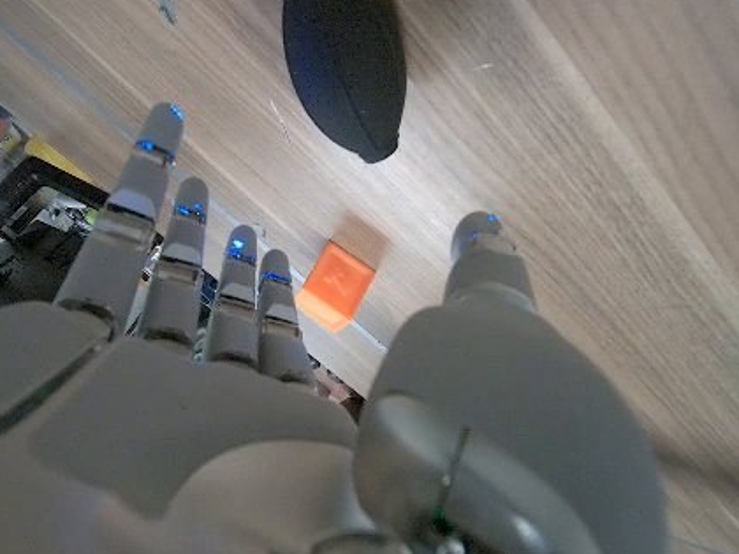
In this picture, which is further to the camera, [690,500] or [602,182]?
[690,500]

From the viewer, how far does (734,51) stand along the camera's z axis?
15.4cm

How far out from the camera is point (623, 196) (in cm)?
21.6

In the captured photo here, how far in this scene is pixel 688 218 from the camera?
21.2 centimetres

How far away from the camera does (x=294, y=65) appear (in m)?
0.172

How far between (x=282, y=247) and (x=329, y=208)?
13.1 centimetres

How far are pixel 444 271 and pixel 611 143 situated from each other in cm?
15.9

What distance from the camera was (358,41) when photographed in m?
0.165

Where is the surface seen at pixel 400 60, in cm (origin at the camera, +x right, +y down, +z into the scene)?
(1.3, -9.1, 18.0)

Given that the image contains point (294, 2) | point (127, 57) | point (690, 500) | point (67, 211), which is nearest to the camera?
point (294, 2)

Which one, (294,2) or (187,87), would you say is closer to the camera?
(294,2)

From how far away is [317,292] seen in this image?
37.0 cm

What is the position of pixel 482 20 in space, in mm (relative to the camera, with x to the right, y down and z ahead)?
(47, -102, 176)

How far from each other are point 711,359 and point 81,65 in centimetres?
55.2

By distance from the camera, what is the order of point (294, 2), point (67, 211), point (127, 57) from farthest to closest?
1. point (67, 211)
2. point (127, 57)
3. point (294, 2)

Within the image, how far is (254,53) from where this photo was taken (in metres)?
0.242

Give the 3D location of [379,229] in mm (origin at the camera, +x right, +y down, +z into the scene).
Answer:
(6, -37, 333)

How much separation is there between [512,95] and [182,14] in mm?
214

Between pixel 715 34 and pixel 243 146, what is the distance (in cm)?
28.8

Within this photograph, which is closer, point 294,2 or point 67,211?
point 294,2

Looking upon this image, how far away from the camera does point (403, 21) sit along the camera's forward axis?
18.9cm

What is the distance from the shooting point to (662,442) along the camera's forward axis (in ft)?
1.297

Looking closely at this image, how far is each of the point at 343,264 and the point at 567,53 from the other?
0.809 feet
